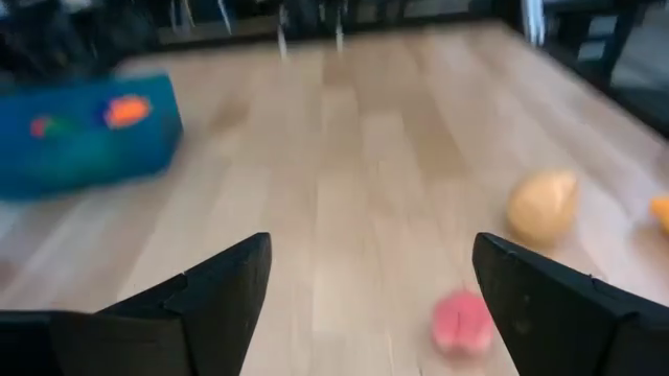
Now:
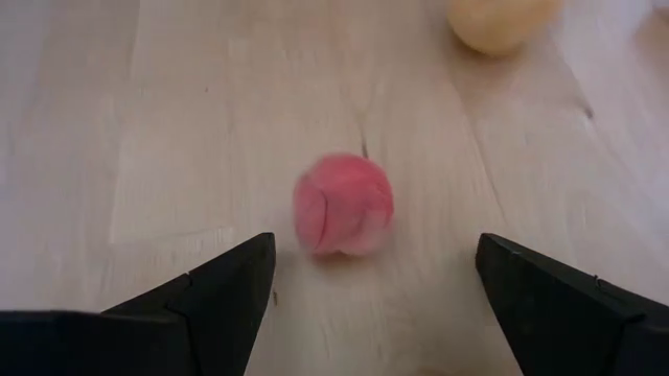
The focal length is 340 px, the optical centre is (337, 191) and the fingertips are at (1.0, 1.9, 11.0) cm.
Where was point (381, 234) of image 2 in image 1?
[488, 341]
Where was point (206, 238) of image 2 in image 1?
[375, 338]
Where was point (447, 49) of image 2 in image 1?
[507, 233]
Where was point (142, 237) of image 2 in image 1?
[334, 332]
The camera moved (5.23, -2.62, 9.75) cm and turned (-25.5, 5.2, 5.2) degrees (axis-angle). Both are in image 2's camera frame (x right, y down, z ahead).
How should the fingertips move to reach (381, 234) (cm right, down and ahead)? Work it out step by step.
In image 1: (488, 341)
Lens distortion: small
Corrected for the turn = (488, 341) rotated by (25.5, -5.2, -5.2) degrees = (447, 168)
Disparity in x = 447 − 381 = 66 px
Pixels from centre = 447 − 337 = 110 px
Depth = (focal length × move right − pixels from centre × move ahead) ÷ disparity = (340 × 5.23 − 110 × 9.75) ÷ 66 = (1778.2 − 1072.5) ÷ 66 = 705.7 ÷ 66 = 10.7 cm
Right of the camera = (x − centre x) × depth ÷ focal length = (381 − 337) × 10.7 ÷ 340 = 1.4 cm
Down from the camera = (y − centre y) × depth ÷ focal length = (234 − 191) × 10.7 ÷ 340 = 1.4 cm
Offset = (right, down, depth) − fingertips = (1.4, 1.4, 10.7) − (1.0, 1.9, 11.0) = (0.4, -0.5, -0.3) cm
Between the fingers? yes
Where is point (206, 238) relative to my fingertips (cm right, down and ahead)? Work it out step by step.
In image 1: (375, 338)
Lens distortion: small
Corrected for the turn = (375, 338) rotated by (25.5, -5.2, -5.2) degrees = (347, 176)
Disparity in x = 347 − 206 = 141 px
Pixels from centre = 347 − 337 = 10 px
Depth = (focal length × move right − pixels from centre × move ahead) ÷ disparity = (340 × 5.23 − 10 × 9.75) ÷ 141 = (1778.2 − 97.5) ÷ 141 = 1680.7 ÷ 141 = 11.9 cm
Right of the camera = (x − centre x) × depth ÷ focal length = (206 − 337) × 11.9 ÷ 340 = -4.6 cm
Down from the camera = (y − centre y) × depth ÷ focal length = (238 − 191) × 11.9 ÷ 340 = 1.6 cm
Offset = (right, down, depth) − fingertips = (-4.6, 1.6, 11.9) − (1.0, 1.9, 11.0) = (-5.6, -0.3, 0.9) cm
Between the fingers? no
